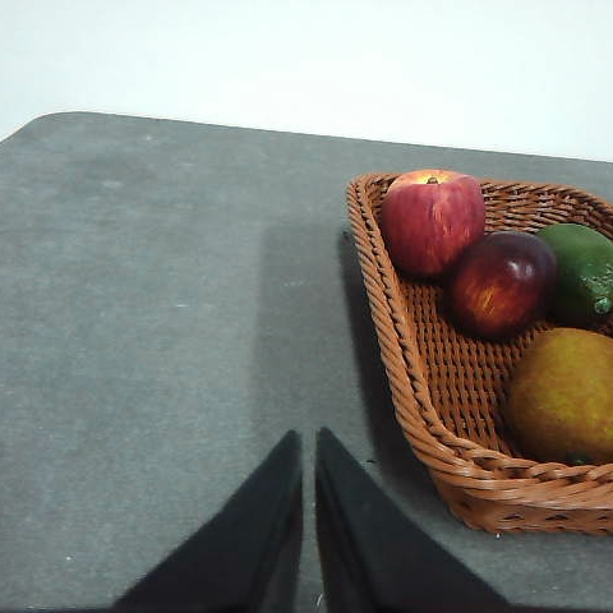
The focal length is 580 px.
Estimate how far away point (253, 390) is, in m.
0.310
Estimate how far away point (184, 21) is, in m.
0.638
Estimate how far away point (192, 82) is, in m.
0.677
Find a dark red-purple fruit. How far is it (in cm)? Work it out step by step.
Location: (499, 281)
Edges: (453, 321), (550, 248)
Apparent size = √((550 - 453)² + (321 - 248)²) = 121 px
Physical size ≈ 6.8 cm
Distance = focal length × physical size / apparent size = 580 × 6.8 / 121 = 32.6 cm
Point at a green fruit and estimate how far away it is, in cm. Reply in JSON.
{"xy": [585, 271], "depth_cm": 34.6}
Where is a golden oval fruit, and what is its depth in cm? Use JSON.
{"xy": [577, 396], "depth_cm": 25.0}
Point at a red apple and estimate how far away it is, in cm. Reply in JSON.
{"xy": [432, 219], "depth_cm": 36.7}
